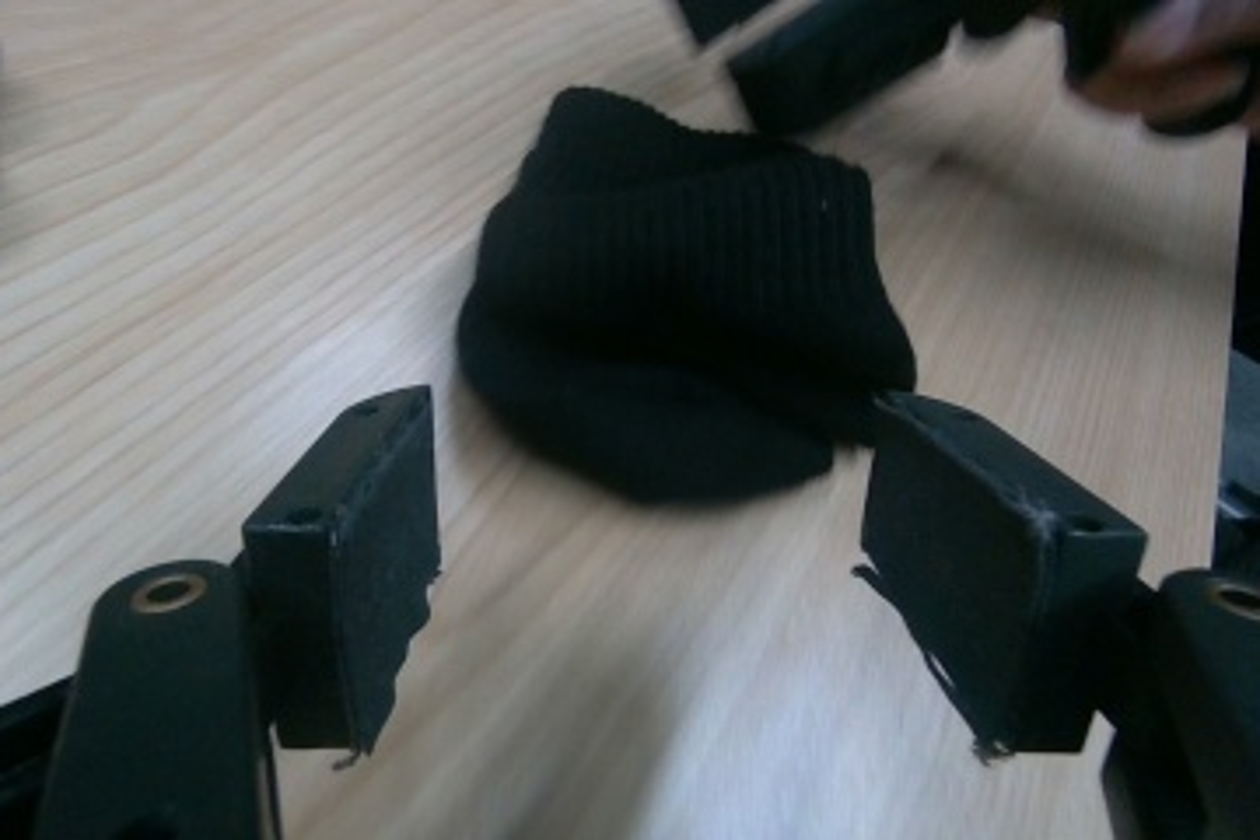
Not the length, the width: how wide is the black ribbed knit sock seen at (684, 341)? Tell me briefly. Around 3.5 in across.
